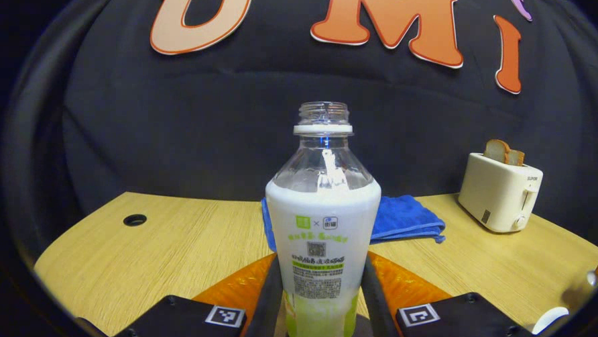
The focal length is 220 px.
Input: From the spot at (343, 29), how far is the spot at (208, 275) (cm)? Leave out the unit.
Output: 57
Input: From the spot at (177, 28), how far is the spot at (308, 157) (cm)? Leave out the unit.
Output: 56
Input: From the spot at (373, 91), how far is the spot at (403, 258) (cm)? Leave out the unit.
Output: 39
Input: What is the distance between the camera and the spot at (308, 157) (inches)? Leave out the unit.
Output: 4
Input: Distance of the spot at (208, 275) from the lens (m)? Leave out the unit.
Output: 0.26
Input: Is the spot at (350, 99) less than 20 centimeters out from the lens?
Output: Nope.
